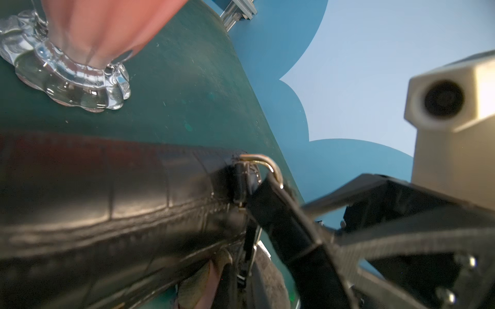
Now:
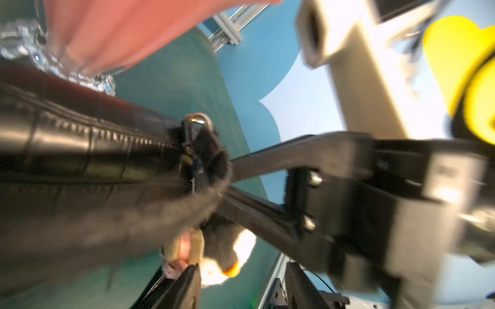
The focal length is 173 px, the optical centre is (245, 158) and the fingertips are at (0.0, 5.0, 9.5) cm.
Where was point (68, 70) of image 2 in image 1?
[75, 62]
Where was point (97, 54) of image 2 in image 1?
[102, 37]
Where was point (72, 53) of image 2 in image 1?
[75, 39]
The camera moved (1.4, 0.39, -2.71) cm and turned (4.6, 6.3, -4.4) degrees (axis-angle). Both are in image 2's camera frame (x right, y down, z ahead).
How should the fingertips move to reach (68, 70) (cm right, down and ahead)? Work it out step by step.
Match in image 1: (75, 62)
Lens distortion: small, but non-square pixels can throw off triangulation
Depth by eye ≈ 15.6 cm
Right of the camera ≈ -16.0 cm
Down from the camera ≈ -7.4 cm
From the fingertips = (right, down, depth) - fingertips = (-16.0, -7.4, 15.6) - (0.0, 5.0, 9.5) = (-16.0, -12.4, 6.1) cm
Between the fingers? no
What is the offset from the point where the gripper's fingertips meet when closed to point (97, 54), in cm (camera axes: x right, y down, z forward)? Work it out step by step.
Match in image 1: (102, 37)
Lens distortion: small
With the camera's turn undone = (102, 37) rotated by (-4.6, -6.3, 4.4) degrees = (86, 35)
Shift in y = 35 - 54 = -19 px
Pixels from centre = 35 - 158 = -123 px
Depth = (focal length * move down - pixels from centre * move ahead) / shift = (173 * 0.39 - (-123) * (-2.71)) / (-19) = (67.47 - 333.33) / (-19) = -265.86 / (-19) = 14.0 cm
Right of the camera ≈ -12.0 cm
Down from the camera ≈ -7.9 cm
From the fingertips = (right, down, depth) - fingertips = (-12.0, -7.9, 14.0) - (0.0, 5.0, 9.5) = (-12.0, -12.9, 4.5) cm
Between the fingers? no
